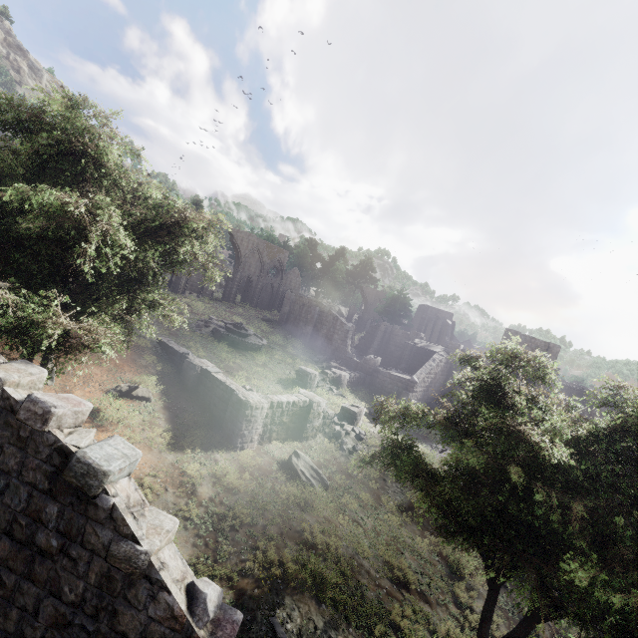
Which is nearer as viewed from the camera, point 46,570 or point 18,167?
point 46,570

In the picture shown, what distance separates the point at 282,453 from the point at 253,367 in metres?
9.81

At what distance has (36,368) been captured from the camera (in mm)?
6184

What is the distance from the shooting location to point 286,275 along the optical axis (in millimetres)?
49625

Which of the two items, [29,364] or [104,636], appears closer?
[104,636]

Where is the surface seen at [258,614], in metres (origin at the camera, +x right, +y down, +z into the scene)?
(-1.62, 7.96, 8.59)

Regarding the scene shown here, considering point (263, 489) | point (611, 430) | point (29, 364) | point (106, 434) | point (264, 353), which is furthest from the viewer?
point (264, 353)

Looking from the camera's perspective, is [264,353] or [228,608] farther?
[264,353]

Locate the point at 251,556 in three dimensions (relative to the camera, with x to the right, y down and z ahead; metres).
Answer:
(-2.11, 7.45, 10.00)

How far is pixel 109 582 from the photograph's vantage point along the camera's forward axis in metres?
5.04

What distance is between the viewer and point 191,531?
10.1 m

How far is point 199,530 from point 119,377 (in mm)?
9226

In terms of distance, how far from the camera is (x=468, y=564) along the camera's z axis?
13.4 metres

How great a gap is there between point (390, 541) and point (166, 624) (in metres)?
11.3

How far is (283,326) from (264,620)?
3481 cm

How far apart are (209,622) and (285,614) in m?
4.89

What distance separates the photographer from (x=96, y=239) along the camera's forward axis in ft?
22.1

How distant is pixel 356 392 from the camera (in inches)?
1218

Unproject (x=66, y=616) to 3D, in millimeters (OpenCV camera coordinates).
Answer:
(-4057, 4777, 5121)

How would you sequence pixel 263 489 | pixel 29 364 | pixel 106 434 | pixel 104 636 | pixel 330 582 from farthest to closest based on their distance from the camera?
pixel 263 489 → pixel 106 434 → pixel 330 582 → pixel 29 364 → pixel 104 636

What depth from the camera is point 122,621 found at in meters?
4.99

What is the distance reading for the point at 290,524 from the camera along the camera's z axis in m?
12.1

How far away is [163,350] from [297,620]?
55.1 feet
